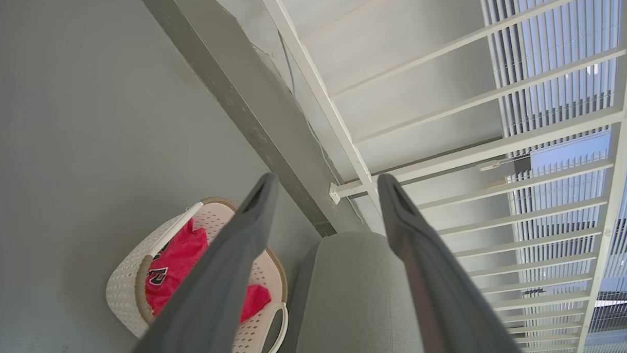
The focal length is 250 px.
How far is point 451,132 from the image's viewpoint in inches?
40.84

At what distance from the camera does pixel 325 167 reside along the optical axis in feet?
3.620

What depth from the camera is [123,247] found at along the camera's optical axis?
1.394ft

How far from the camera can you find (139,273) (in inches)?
12.46

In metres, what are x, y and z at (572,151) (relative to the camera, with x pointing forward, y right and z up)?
(0.828, 0.913, 0.088)

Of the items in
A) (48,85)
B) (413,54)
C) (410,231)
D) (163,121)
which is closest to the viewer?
(410,231)

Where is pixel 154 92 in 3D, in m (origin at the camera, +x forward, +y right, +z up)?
(0.549, -0.352, 0.185)

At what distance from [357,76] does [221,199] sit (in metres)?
0.760

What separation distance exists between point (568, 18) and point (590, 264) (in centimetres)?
114.0

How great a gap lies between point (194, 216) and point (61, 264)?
19.1 centimetres

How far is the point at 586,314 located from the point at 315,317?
146.9cm

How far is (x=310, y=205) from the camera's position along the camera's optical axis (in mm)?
932

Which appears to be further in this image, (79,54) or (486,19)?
(486,19)

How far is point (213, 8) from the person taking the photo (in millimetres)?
698

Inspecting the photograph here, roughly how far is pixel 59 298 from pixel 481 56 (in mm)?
1216

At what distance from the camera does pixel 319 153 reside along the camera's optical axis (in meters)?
1.084

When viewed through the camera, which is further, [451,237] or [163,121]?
[451,237]

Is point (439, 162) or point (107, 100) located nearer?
point (107, 100)

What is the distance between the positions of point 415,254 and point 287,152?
0.787m

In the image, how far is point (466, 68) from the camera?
87.5 centimetres

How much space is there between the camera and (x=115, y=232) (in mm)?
420

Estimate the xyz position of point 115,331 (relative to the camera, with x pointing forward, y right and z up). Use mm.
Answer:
(382, -303, -237)

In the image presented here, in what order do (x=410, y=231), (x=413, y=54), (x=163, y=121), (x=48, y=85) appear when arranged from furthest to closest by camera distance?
(x=413, y=54), (x=163, y=121), (x=48, y=85), (x=410, y=231)
